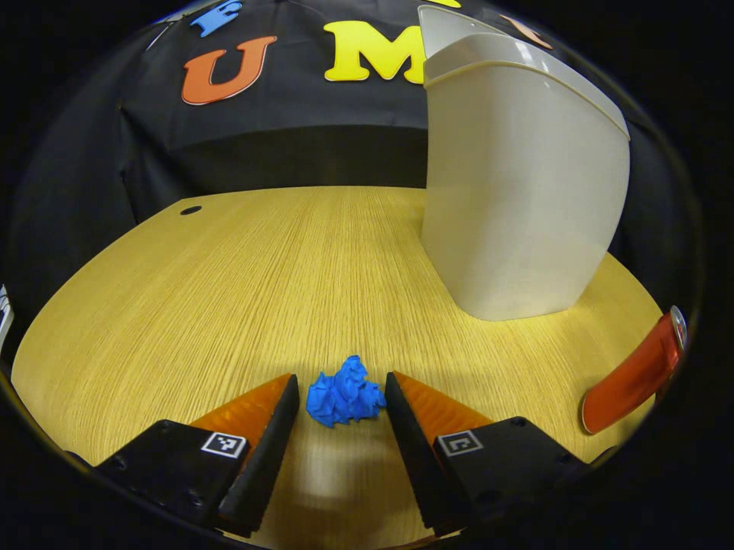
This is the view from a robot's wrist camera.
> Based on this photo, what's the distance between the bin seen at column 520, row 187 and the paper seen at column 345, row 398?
roughly 18.7 cm
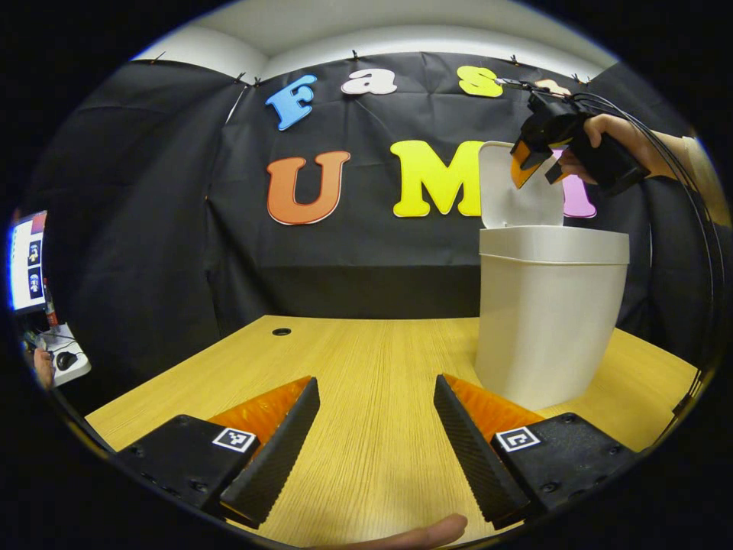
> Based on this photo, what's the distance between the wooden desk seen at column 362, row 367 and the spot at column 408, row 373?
roughly 8.4 cm
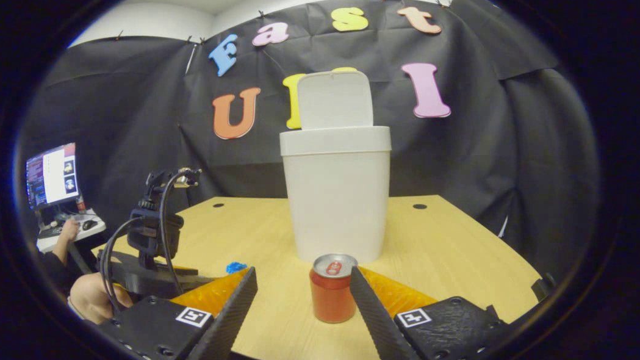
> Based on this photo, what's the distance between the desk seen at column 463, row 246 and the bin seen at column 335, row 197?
roughly 35.0 cm
